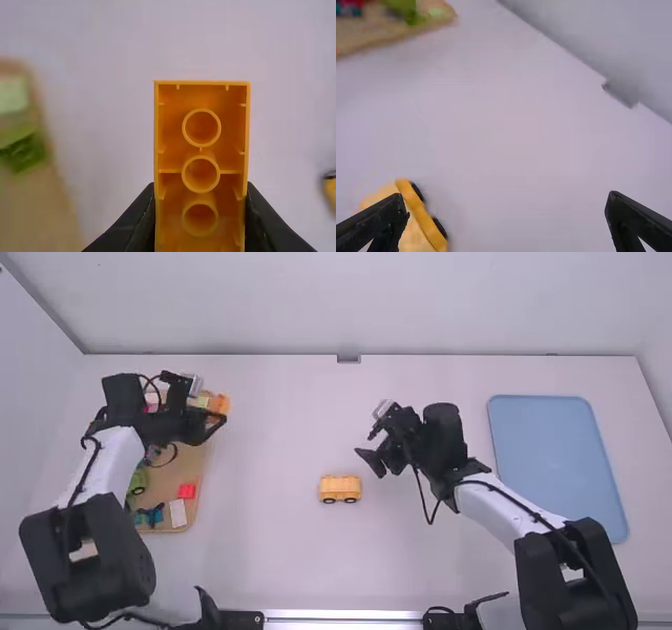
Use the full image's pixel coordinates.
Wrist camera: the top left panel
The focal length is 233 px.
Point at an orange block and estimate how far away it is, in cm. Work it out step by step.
Location: (202, 104)
Edge pixels: (153, 165), (247, 165)
Span in pixels = 247 - 153 = 94 px
Actual span: about 3.4 cm
Depth = focal length * actual span / span in pixels = 233 * 3.4 / 94 = 8.4 cm
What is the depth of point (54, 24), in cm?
26.9
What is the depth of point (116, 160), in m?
0.242
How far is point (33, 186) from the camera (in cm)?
21.0
